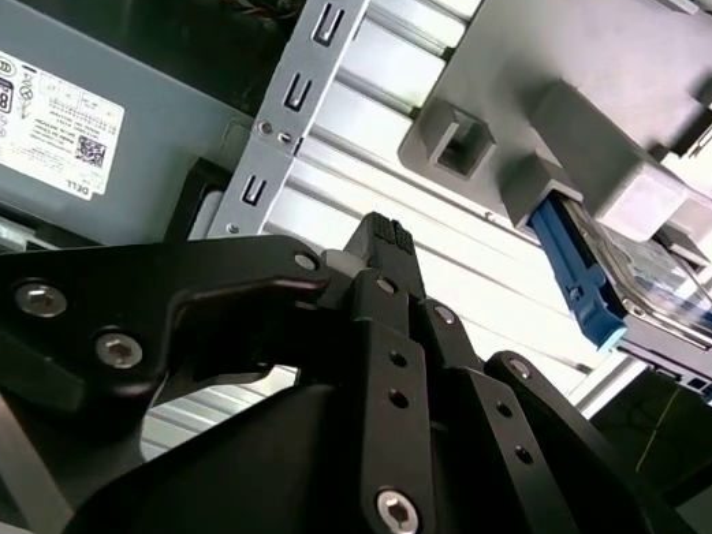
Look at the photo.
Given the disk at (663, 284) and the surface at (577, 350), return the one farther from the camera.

the surface at (577, 350)

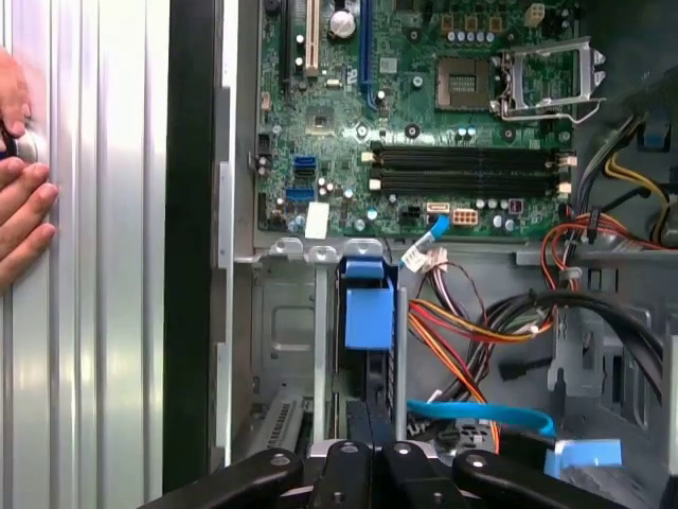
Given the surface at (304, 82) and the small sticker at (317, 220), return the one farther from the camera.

the surface at (304, 82)

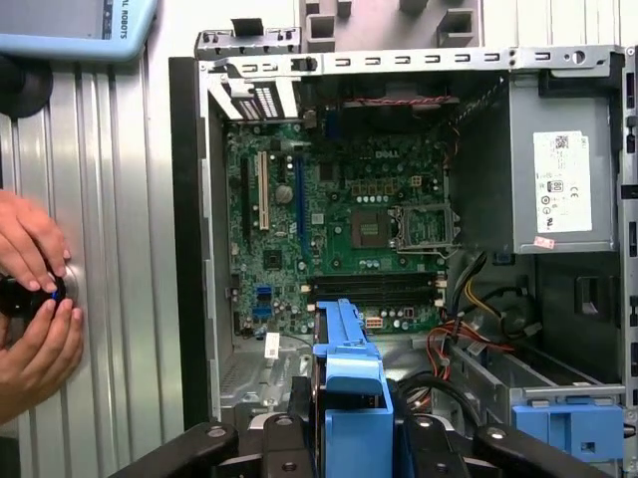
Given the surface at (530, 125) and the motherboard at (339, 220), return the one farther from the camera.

the motherboard at (339, 220)

